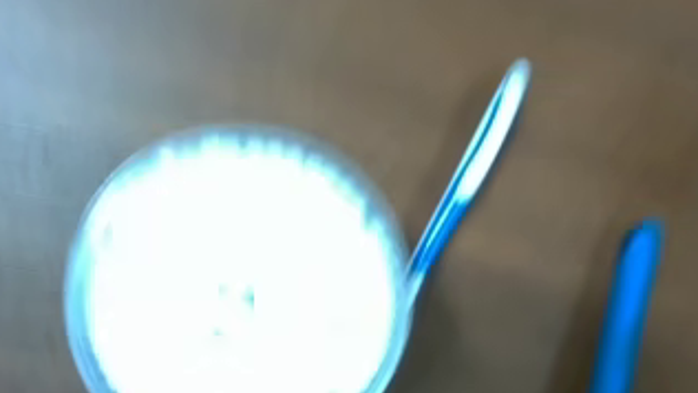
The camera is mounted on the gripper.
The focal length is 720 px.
Verify: the spot at 255,257 has smaller depth from the camera than the spot at 356,157. Yes or no? Answer: Yes.
how far is the spot at 356,157 from the spot at 575,65 in real life Answer: ~9.1 centimetres.
distance from camera to the spot at 575,65? Answer: ~27.1 centimetres.
Which is more close to camera, the spot at 409,1 or the spot at 297,367? Answer: The spot at 297,367.
I'm wondering how far the spot at 43,248 is from the spot at 548,91. Answer: ~18.9 centimetres.
